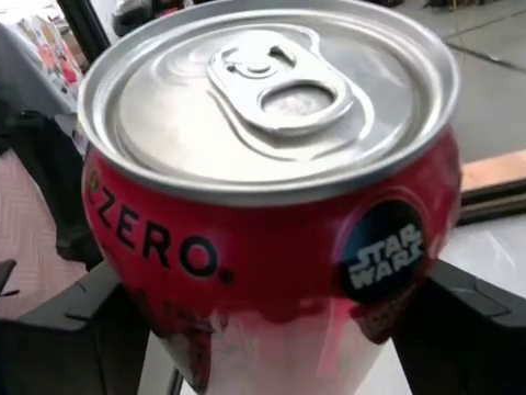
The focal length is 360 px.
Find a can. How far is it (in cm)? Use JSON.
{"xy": [270, 190], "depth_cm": 5.5}
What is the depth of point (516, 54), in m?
2.923
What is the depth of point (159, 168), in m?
0.061
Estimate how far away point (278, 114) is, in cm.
6.3
